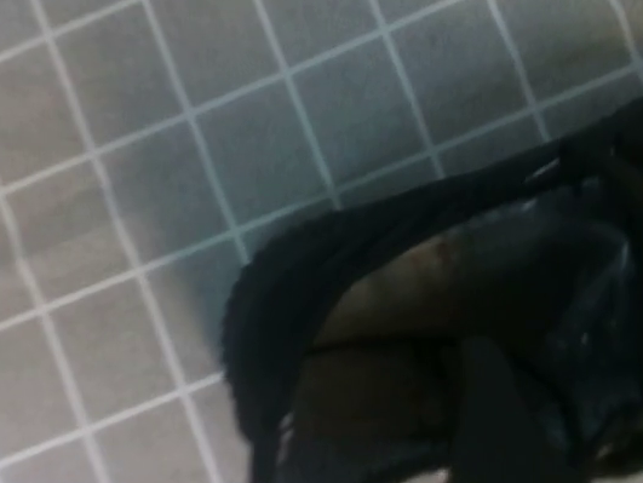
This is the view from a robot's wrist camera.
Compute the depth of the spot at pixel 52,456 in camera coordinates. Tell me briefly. It's 27.4 centimetres away.
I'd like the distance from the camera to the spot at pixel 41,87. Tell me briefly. The depth is 28.0 centimetres.
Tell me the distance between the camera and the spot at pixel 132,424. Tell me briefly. I'd say 27.2 centimetres.
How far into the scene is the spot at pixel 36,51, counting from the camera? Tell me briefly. Approximately 28.1 centimetres.
